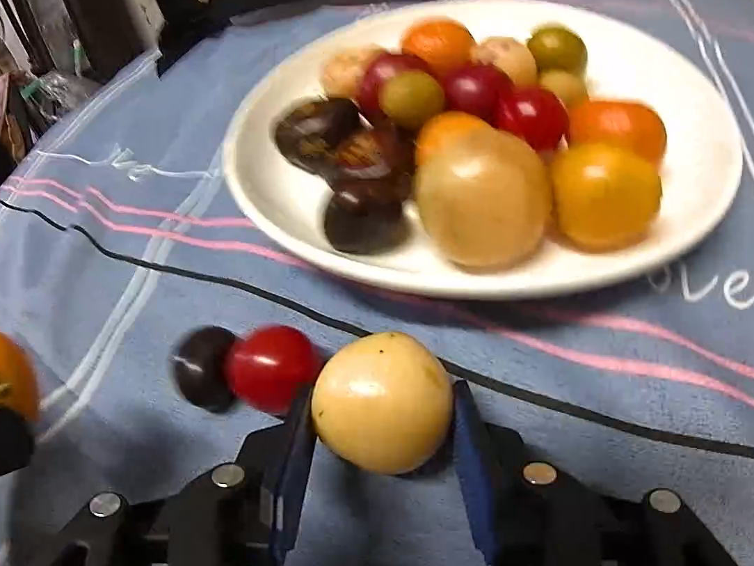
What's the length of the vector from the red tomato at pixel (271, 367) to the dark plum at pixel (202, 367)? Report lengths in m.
About 0.031 m
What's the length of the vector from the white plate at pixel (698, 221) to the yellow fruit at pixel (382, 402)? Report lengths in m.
About 0.114 m
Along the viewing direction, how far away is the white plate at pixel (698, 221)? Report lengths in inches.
About 4.3 in
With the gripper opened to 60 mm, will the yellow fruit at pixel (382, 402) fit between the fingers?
Yes
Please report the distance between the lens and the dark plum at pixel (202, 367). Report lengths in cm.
About 13.7 cm
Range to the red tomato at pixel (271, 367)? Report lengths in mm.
About 127 mm
